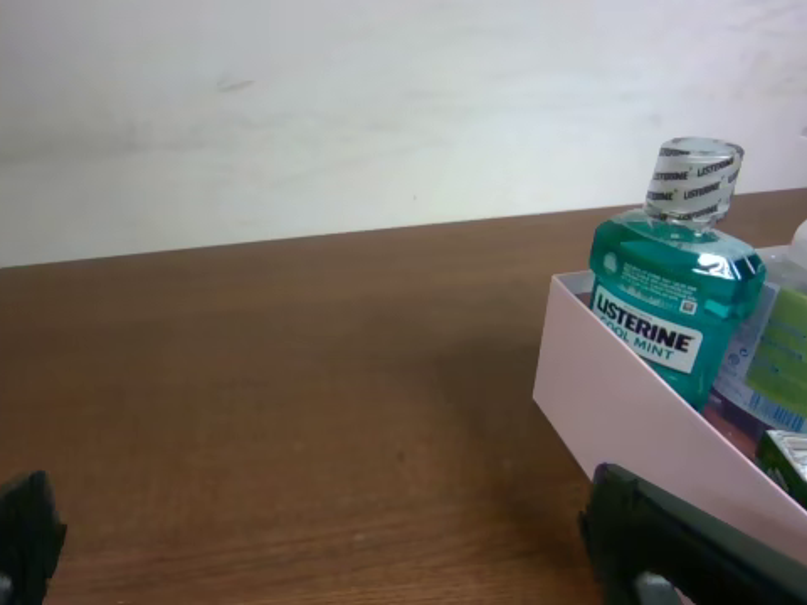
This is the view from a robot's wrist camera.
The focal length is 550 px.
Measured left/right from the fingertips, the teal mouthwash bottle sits 162 mm to the right.
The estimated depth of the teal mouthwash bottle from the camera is 247 mm.
